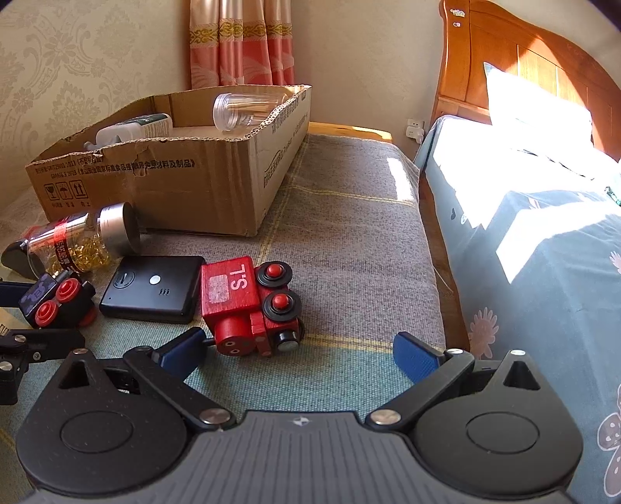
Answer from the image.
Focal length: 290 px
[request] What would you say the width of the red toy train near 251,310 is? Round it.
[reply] Somewhere near 5 cm.
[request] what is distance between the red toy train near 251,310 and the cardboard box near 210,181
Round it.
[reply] Roughly 9 cm.
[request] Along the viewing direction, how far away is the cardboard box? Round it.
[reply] Its depth is about 17 cm.
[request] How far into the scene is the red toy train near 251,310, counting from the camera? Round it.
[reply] That's 13 cm.
